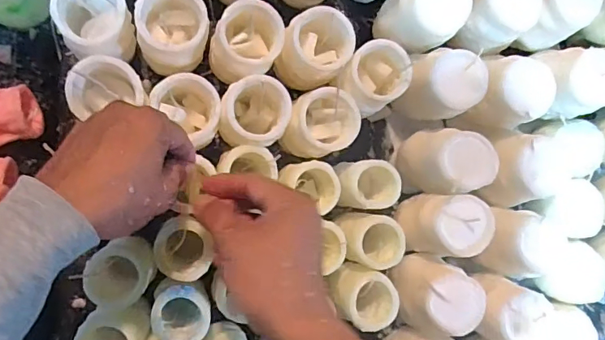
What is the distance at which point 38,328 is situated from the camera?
48.8 cm

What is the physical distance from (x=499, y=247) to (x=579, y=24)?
247mm

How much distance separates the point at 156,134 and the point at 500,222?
368mm

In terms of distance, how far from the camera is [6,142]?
454mm

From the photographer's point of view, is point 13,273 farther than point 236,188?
No

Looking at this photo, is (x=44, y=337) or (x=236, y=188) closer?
(x=236, y=188)

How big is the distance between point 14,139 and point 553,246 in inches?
22.70

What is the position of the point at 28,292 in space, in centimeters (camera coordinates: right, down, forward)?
(-15.6, 7.0, 26.8)

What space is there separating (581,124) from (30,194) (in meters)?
0.542

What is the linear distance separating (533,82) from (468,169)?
113 mm

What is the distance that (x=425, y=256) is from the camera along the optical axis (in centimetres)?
50.2

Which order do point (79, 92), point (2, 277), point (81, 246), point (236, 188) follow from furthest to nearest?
point (79, 92)
point (236, 188)
point (81, 246)
point (2, 277)

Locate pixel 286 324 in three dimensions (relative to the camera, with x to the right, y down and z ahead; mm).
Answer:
(-10, 98, 298)

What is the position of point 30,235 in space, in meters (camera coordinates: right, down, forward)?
(-0.153, 0.037, 0.264)

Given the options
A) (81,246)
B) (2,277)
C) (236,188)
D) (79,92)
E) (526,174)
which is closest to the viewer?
(2,277)

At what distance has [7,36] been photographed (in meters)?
0.476

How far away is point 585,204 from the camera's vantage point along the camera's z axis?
1.745ft

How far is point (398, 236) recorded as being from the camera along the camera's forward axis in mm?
448

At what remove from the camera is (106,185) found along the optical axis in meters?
0.291

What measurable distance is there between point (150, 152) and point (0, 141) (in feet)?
0.781

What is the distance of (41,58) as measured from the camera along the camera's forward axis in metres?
0.500

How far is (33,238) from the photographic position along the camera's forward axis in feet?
0.867

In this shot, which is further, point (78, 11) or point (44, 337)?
point (44, 337)
